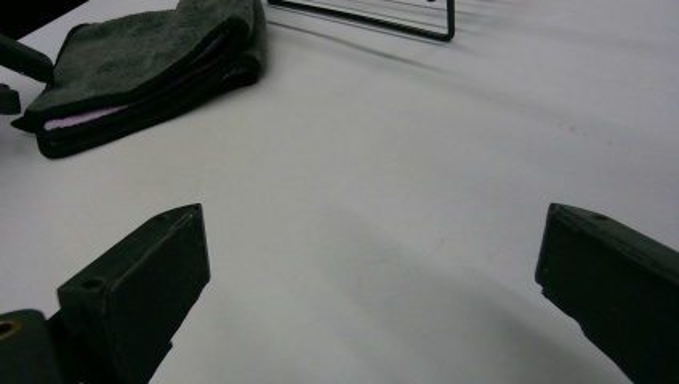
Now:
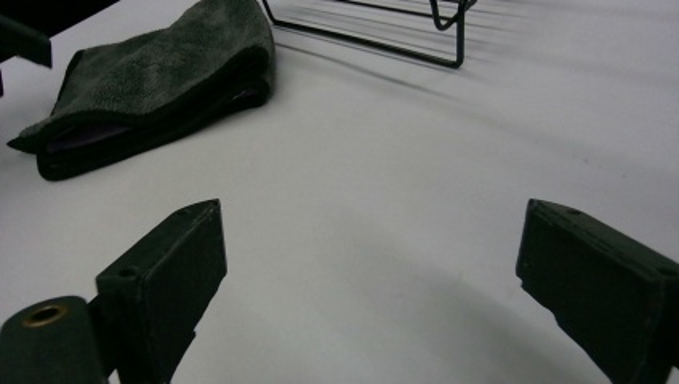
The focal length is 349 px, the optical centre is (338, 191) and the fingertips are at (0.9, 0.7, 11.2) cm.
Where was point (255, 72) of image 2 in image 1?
[239, 48]
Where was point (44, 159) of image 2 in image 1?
[43, 137]
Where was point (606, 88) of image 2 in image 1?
[597, 58]
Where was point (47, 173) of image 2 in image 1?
[47, 151]
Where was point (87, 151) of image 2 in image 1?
[84, 129]
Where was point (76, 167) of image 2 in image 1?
[74, 145]
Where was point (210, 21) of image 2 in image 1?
[204, 3]
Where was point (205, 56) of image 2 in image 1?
[195, 36]
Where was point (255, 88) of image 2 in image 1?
[245, 66]
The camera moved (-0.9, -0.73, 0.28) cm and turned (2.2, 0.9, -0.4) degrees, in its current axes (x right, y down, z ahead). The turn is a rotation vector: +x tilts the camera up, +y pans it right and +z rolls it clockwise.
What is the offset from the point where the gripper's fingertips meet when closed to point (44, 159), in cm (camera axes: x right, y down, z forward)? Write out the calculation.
In image 1: (43, 137)
Lens distortion: small, but there's too little parallax to triangulate reliably
Depth ≈ 24.9 cm
Right of the camera ≈ -21.3 cm
Down from the camera ≈ -2.3 cm
From the fingertips = (right, down, depth) - fingertips = (-21.3, -2.3, 24.9) - (0.9, 0.7, 11.2) = (-22.2, -3.0, 13.7) cm
Would closing now pinch that exact spot? no
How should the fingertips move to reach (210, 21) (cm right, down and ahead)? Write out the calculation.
In image 1: (204, 3)
Lens distortion: small
Corrected for the turn = (204, 3) rotated by (-2.2, -0.9, 0.4) degrees = (202, 18)
Parallax in x = 202 - 210 = -8 px, too small to triangulate
Depth ≈ 29.7 cm
Right of the camera ≈ -11.0 cm
Down from the camera ≈ -14.6 cm
From the fingertips = (right, down, depth) - fingertips = (-11.0, -14.6, 29.7) - (0.9, 0.7, 11.2) = (-11.9, -15.3, 18.5) cm
Would closing now pinch that exact spot? no
